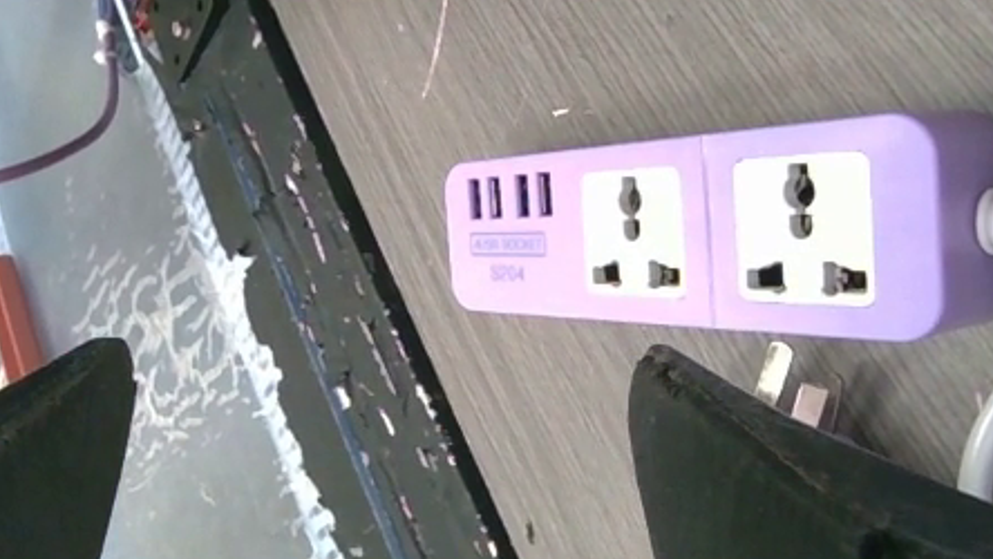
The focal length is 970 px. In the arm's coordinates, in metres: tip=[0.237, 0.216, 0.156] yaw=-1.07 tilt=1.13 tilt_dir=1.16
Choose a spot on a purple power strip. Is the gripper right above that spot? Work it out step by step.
Purple power strip: pixel (783, 229)
Going straight down, the gripper lands at: (787, 301)
Error right in the image: about -0.001 m
Error up in the image: about 0.017 m
Image right, in the arm's axes = (cos(yaw), sin(yaw)) = (cos(-1.07), sin(-1.07)) = (0.480, -0.877)
Image up, in the arm's axes = (-sin(yaw), cos(yaw)) = (0.877, 0.480)
Move = error right * image right + error up * image up = -0.001 * (0.480, -0.877) + 0.017 * (0.877, 0.480) = (0.014, 0.009) m
Goal = tip + move = (0.237, 0.216) + (0.014, 0.009) = (0.251, 0.225) m
Length of the move = sqrt(0.014^2 + 0.009^2) = 0.017 m
Lined up (within 0.02 m)? 0.017 < 0.02, so yes
